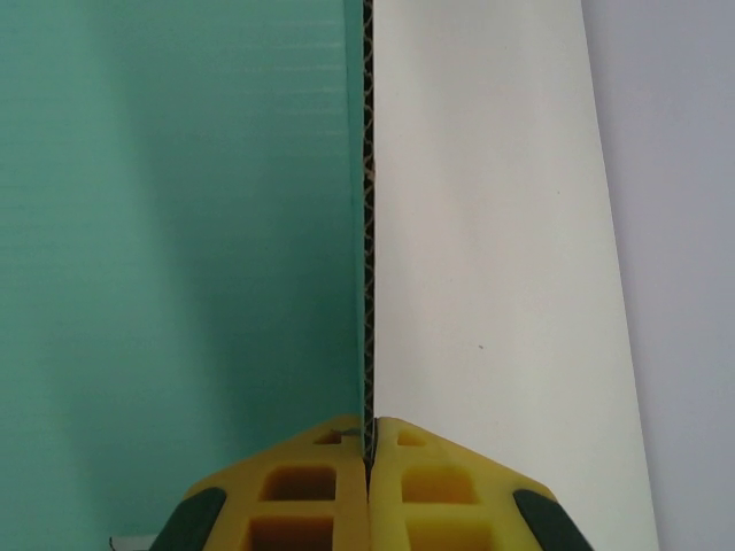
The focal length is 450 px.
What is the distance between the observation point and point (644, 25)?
38.2 centimetres

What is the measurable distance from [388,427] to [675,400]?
495 millimetres

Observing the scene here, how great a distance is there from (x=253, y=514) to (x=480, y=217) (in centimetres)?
24.8

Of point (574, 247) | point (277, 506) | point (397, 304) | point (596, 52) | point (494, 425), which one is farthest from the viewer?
point (596, 52)

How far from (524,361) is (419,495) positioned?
261 millimetres

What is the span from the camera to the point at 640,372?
0.47 m

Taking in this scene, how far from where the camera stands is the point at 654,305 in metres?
0.45

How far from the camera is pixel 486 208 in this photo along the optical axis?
11.32 inches

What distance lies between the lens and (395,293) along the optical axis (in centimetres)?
22.9

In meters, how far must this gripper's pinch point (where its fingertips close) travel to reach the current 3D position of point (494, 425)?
0.22

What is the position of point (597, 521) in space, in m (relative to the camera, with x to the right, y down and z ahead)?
(0.200, 0.217, 0.390)

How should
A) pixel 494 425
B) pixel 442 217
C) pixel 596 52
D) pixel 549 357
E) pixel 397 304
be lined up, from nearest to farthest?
pixel 397 304, pixel 442 217, pixel 494 425, pixel 549 357, pixel 596 52

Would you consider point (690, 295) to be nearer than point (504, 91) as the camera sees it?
No

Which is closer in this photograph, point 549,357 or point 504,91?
point 504,91

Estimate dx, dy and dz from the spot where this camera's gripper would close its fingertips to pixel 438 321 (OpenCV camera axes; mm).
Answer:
(37, -9, 157)

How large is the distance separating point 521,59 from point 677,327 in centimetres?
30.3

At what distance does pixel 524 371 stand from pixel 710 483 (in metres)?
0.32

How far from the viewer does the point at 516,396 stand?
304 mm

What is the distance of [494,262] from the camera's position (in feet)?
0.96

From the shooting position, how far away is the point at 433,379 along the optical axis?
246mm

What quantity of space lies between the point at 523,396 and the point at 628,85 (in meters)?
0.30

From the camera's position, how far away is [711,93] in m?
0.36

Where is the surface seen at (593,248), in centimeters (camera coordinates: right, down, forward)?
(20.2, -2.4, 40.3)

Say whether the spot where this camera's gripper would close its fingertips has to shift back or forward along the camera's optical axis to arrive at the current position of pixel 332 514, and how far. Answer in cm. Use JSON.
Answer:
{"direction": "back", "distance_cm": 3.5}

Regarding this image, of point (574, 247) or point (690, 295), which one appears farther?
point (690, 295)

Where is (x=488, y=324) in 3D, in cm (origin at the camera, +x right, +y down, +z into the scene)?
(7.5, 3.1, 28.4)

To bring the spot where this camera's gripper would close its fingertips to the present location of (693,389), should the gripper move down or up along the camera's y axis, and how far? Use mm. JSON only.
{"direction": "down", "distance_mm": 79}
